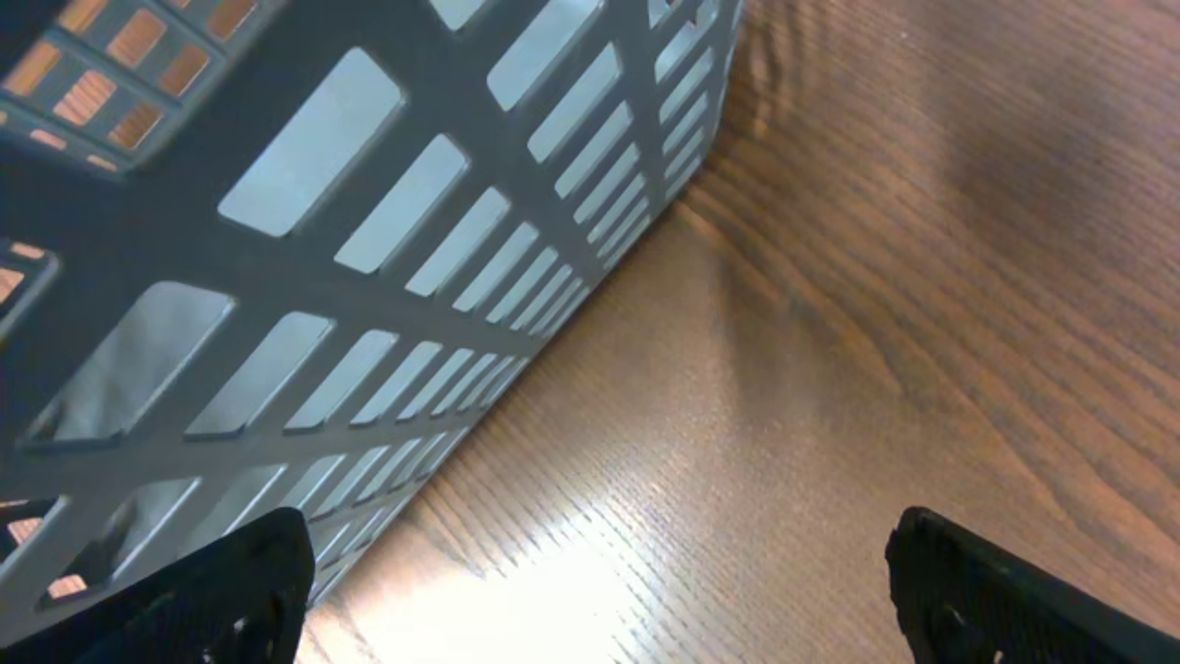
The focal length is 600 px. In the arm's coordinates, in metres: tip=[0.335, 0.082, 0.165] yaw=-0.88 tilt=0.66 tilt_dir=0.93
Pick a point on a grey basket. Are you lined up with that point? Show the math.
Grey basket: at (338, 187)
Going straight down, the gripper lands at: (662, 482)
Gap right in the picture ≈ -0.029 m
Gap up in the picture ≈ 0.050 m
Picture right, in the arm's axes = (cos(yaw), sin(yaw)) = (cos(-0.88), sin(-0.88)) = (0.637, -0.771)
Picture up, in the arm's axes = (-sin(yaw), cos(yaw)) = (0.771, 0.637)
Move = gap right × picture right + gap up × picture up = -0.029 × (0.637, -0.771) + 0.050 × (0.771, 0.637) = (0.020, 0.054) m
Target = tip + move = (0.335, 0.082) + (0.020, 0.054) = (0.355, 0.136) m
Length of the move = √(0.020² + 0.054²) = 0.058 m
Lined up (within 0.02 m)? 0.058 ≥ 0.02, so no
